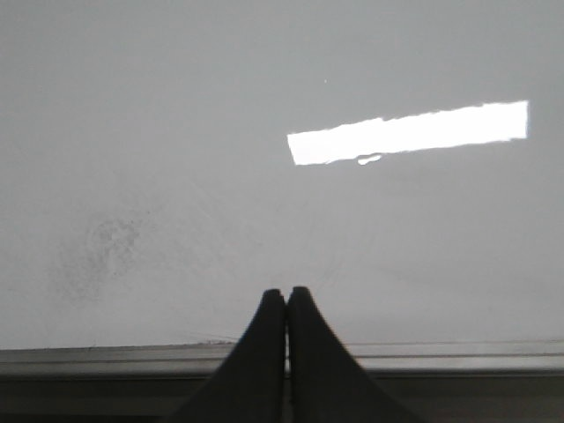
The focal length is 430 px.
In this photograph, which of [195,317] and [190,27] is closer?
[195,317]

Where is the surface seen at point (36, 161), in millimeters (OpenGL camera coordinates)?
(-229, 37, -400)

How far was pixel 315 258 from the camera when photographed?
0.306 m

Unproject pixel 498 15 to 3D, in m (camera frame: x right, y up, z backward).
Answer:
(0.159, 0.140, -0.326)

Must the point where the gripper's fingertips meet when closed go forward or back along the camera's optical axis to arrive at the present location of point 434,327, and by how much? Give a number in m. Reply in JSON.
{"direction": "forward", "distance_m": 0.155}

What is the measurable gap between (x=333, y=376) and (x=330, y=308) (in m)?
0.224

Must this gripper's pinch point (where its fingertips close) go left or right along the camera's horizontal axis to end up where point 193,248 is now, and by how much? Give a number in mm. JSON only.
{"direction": "left", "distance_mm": 72}

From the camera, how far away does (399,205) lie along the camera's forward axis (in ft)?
0.992

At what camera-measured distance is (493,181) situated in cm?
29.1

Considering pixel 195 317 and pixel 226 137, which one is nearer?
pixel 195 317

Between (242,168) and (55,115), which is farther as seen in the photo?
(55,115)

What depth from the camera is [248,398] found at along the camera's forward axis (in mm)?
67

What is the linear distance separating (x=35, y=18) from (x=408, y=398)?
0.497m

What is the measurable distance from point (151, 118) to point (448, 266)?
0.271m

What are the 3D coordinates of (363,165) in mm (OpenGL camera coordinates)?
(58, 27, -319)

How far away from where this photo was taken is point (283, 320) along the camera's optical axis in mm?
94

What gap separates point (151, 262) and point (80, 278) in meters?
0.062

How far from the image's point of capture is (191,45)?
0.393m

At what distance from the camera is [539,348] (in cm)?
25.3

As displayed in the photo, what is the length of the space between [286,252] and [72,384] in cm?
19.4

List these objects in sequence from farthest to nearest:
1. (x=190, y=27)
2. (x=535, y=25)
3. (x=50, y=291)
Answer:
(x=190, y=27)
(x=50, y=291)
(x=535, y=25)

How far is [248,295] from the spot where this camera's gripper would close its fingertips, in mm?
197

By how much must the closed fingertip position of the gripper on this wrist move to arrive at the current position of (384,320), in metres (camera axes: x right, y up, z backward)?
(0.063, -0.045, -0.163)

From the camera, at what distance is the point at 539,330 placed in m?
0.258

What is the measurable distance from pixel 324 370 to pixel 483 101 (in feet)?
0.948

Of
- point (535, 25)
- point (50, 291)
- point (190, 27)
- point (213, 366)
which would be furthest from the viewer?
point (190, 27)

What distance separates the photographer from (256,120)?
0.354 m
